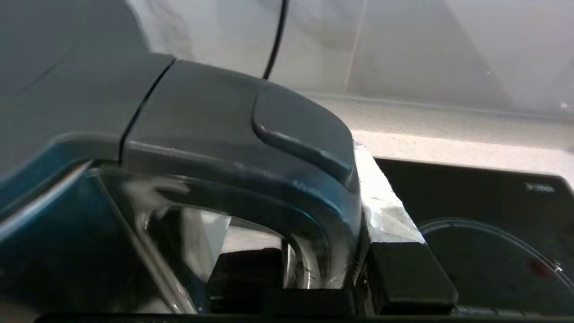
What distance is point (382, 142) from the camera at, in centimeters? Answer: 39.5 cm.
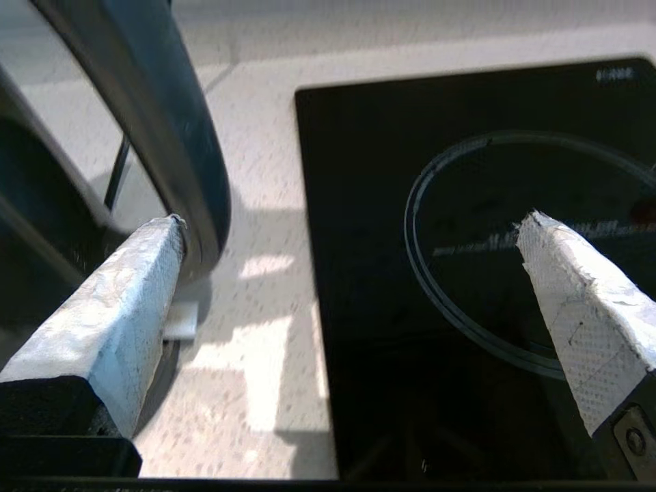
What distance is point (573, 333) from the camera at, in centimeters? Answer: 9.3 cm.
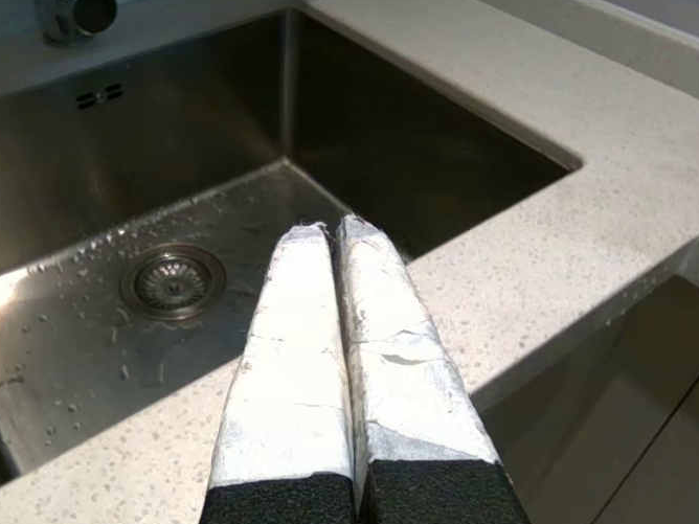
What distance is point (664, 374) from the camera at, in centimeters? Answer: 61.6 cm.
